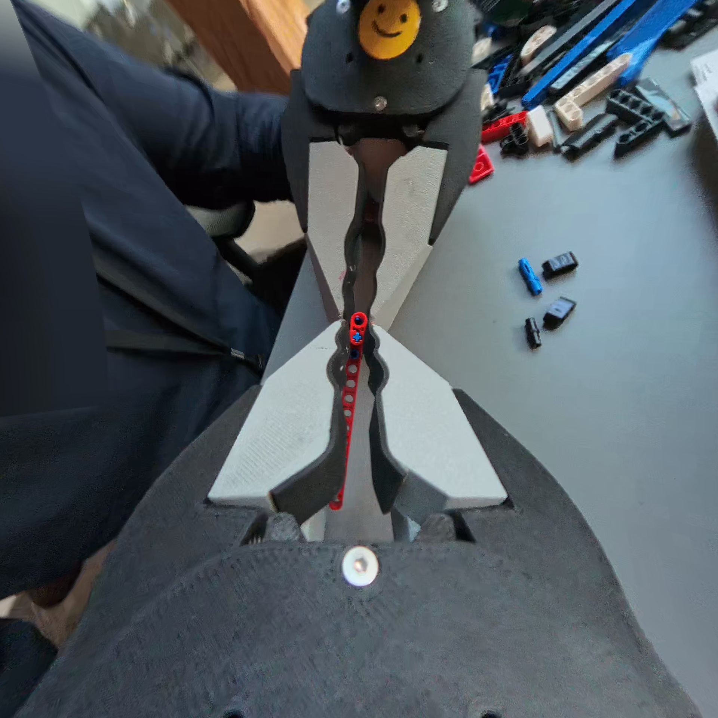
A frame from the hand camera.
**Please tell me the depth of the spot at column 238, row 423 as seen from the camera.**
It's about 8.2 cm away.

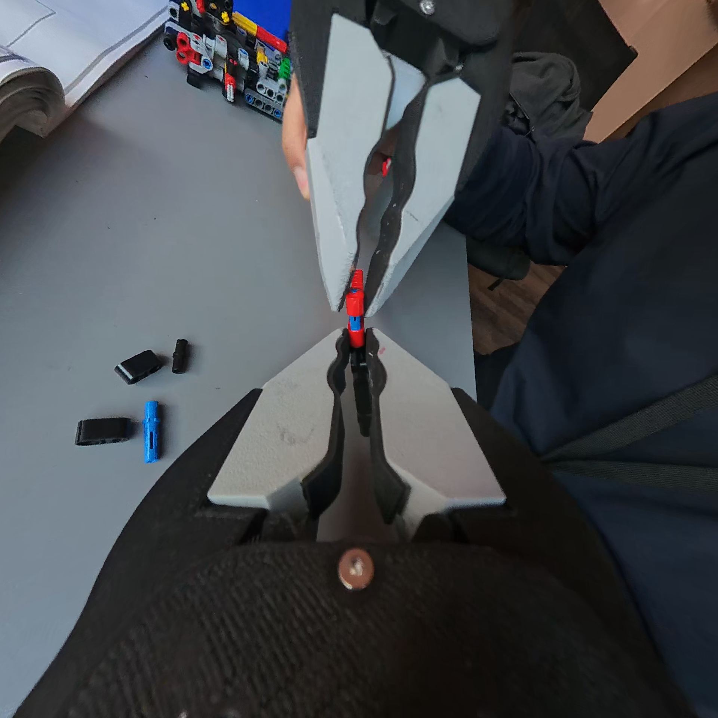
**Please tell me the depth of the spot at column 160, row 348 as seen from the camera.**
It's about 13.9 cm away.

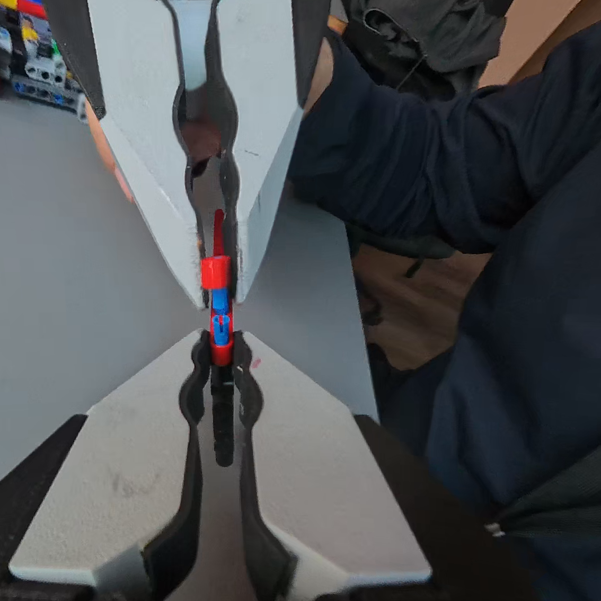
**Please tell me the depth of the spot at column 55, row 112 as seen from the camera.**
It's about 28.9 cm away.

